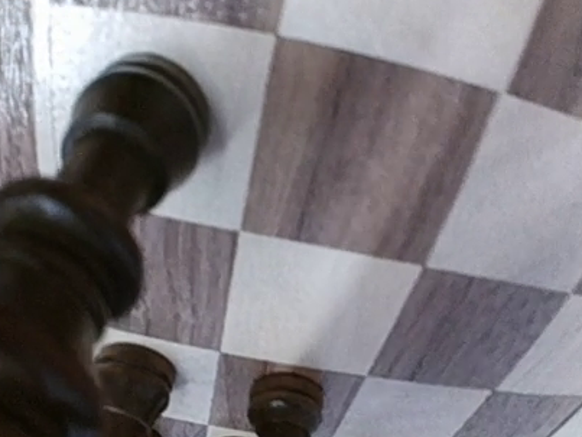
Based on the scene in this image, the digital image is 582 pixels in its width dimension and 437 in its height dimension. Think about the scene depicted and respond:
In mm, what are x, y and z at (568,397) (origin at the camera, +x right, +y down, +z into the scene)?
(66, 42, 98)

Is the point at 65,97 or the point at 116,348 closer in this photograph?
the point at 65,97

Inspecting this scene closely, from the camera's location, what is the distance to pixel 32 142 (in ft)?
0.216

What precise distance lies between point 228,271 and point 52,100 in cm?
3.8

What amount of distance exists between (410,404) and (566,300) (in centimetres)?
4.1

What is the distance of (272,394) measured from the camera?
0.092 meters

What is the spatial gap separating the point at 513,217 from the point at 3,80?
0.254ft

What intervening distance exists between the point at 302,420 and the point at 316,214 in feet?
0.148

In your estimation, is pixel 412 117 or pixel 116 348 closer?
pixel 412 117

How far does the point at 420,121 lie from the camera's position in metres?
0.061

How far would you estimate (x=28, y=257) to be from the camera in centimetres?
3.1

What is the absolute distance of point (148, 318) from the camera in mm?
87

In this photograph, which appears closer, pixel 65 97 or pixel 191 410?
pixel 65 97

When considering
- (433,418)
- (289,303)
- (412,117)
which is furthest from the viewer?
(433,418)

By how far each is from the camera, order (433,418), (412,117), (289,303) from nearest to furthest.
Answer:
(412,117) < (289,303) < (433,418)

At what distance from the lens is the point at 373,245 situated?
7.4 cm

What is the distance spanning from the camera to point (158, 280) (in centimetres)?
8.1

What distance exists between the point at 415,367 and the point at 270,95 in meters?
0.061

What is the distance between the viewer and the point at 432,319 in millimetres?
83

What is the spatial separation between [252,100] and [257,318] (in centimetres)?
4.1

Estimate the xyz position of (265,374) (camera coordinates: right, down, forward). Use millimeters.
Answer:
(-5, 31, 95)

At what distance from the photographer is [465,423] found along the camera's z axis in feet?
0.342

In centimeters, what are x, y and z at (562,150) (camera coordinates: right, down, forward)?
(3.8, -1.0, 6.2)
